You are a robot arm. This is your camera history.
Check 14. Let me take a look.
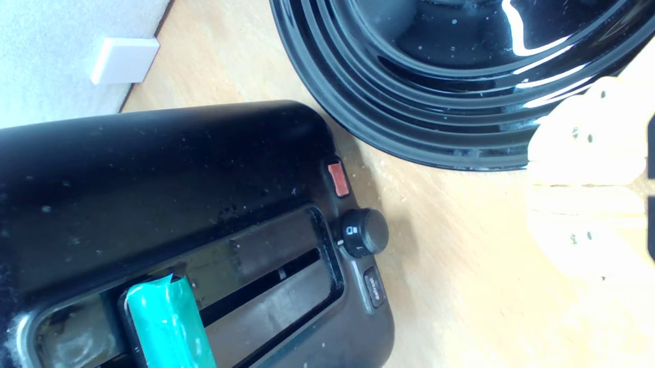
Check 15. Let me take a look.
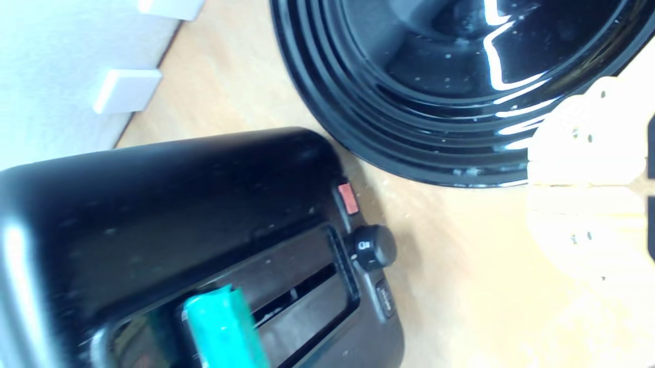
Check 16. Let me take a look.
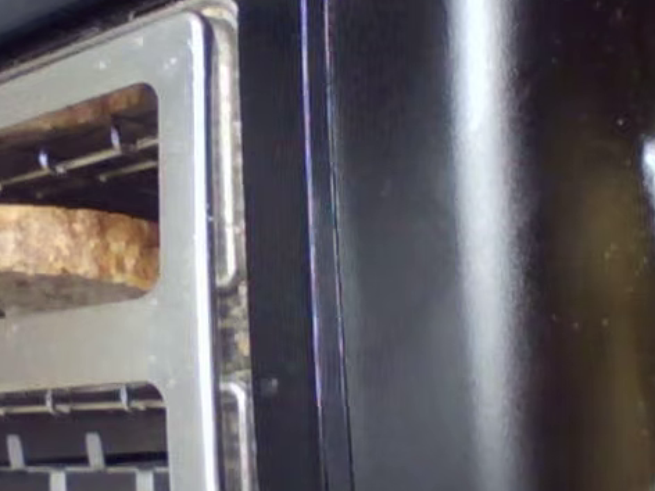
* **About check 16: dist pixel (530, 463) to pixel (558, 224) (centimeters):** 4.1
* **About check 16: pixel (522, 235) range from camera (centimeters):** 18.2
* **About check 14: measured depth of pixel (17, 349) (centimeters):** 12.2
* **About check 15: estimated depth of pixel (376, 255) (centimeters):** 25.5
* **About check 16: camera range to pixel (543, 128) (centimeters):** 18.6
